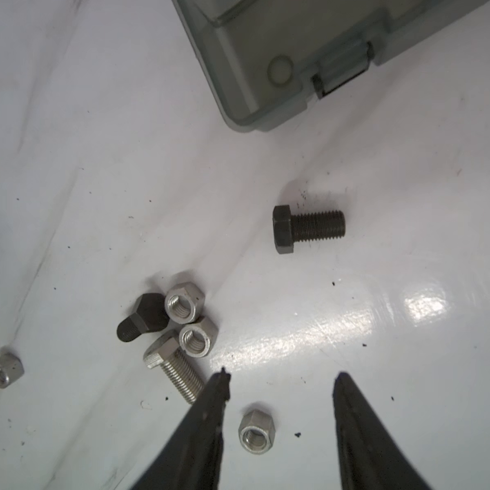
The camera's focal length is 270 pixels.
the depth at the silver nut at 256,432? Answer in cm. Roughly 20.0 centimetres.
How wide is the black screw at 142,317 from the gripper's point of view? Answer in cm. Close to 2.1 centimetres.
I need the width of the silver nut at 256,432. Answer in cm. About 2.6 centimetres.
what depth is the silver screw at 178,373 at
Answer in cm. Depth: 19.3 centimetres.
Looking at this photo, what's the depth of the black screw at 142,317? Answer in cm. Maybe 17.9 centimetres.
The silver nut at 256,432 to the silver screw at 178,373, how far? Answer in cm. Roughly 7.1 centimetres.
